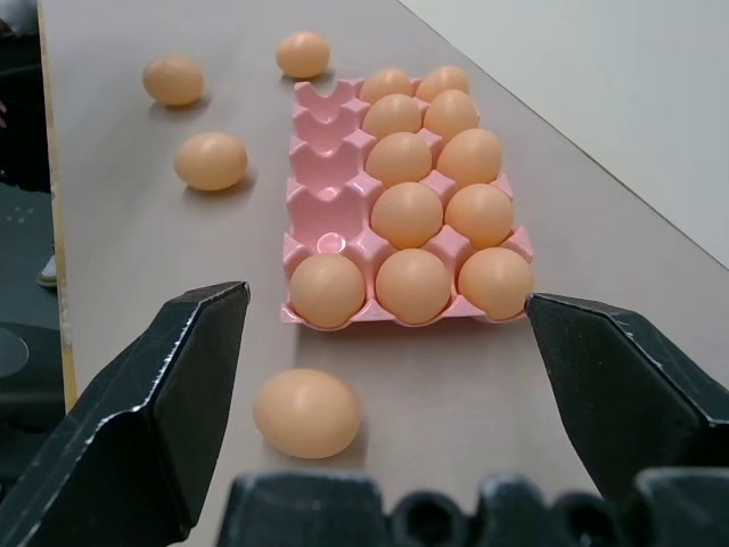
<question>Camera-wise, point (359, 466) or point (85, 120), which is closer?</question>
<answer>Point (359, 466)</answer>
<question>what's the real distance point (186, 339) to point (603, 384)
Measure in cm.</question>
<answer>6.7 cm</answer>
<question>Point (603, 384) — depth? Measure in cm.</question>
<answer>7.5 cm</answer>
